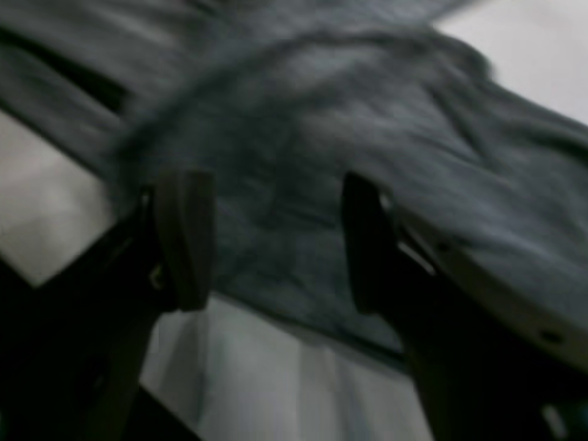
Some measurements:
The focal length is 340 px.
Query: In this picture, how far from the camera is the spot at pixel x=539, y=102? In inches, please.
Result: 7.5
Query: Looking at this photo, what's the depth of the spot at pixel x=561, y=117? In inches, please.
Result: 6.8
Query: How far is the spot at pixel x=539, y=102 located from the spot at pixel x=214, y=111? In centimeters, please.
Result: 17.7
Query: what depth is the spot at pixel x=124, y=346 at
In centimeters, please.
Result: 7.2
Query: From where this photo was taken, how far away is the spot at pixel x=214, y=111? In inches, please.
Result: 6.7
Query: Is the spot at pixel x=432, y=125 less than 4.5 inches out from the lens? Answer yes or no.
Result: No
